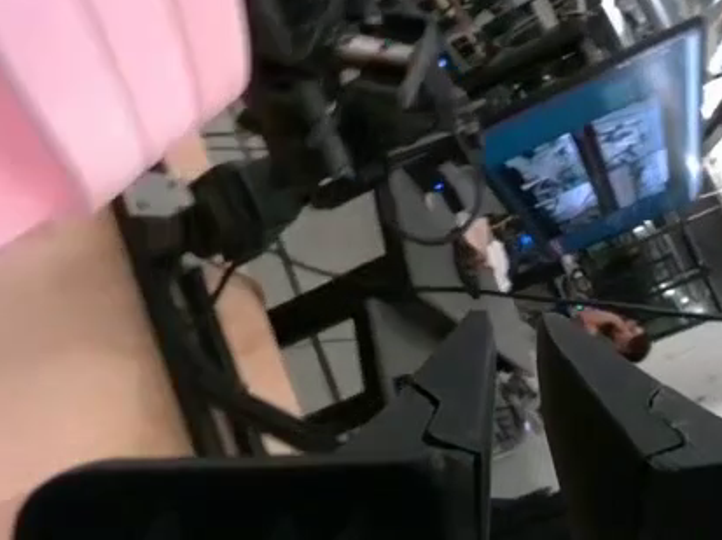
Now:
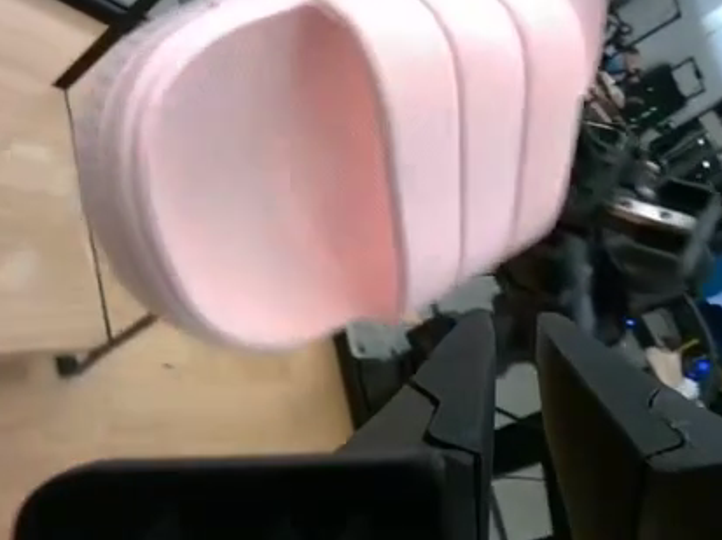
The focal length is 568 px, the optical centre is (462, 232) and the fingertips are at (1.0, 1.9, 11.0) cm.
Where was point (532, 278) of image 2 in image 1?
[272, 124]
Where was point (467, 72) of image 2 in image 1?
out of view
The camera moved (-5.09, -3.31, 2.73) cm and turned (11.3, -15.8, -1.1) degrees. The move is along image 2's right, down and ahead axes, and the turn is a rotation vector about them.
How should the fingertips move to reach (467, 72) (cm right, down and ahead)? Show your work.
Match in image 1: out of view, so can't triangulate
Depth by eye ~ 13.6 cm
Right of the camera = (x - centre x) * depth / focal length = (467 - 462) * 13.6 / 568 = 0.1 cm
Down from the camera = (y - centre y) * depth / focal length = (72 - 232) * 13.6 / 568 = -3.8 cm
Offset = (right, down, depth) - fingertips = (0.1, -3.8, 13.6) - (1.0, 1.9, 11.0) = (-0.9, -5.7, 2.6) cm
Is that point where the fingertips would close? no
